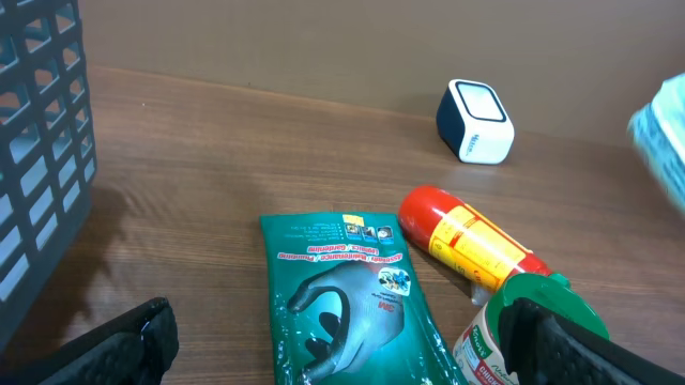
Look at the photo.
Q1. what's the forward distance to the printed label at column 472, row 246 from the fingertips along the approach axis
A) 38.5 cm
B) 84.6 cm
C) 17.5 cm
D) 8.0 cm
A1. C

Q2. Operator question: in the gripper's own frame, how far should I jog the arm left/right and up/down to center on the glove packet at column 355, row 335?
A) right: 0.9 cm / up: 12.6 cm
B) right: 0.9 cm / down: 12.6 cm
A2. B

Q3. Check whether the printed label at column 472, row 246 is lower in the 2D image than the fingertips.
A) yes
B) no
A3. B

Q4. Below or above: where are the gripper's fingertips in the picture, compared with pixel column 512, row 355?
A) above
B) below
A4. A

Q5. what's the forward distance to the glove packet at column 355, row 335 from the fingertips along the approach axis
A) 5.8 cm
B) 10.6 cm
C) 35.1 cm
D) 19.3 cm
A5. B

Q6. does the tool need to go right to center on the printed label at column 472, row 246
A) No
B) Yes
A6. B

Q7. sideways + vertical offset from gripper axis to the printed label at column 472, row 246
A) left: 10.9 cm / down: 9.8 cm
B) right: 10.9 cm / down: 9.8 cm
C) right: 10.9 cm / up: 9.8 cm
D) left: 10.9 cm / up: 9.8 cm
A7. B

